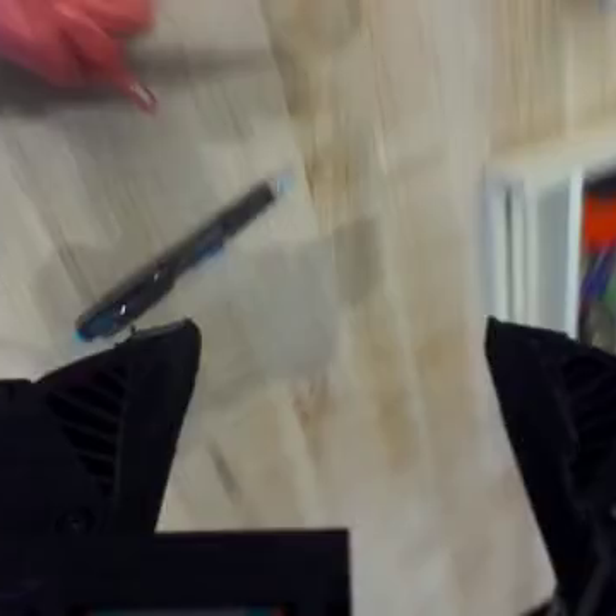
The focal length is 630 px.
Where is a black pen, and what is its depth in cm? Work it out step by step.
Pixel: (182, 257)
Endpoints: (79, 342), (278, 174)
Size in pixels = sqrt((278 - 79)^2 + (342 - 174)^2) = 260 px
True size ≈ 14.0 cm
Distance = focal length * true size / size in pixels = 630 * 14.0 / 260 = 33.9 cm
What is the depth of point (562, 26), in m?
0.384
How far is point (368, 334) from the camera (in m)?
0.416
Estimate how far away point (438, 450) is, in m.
0.489
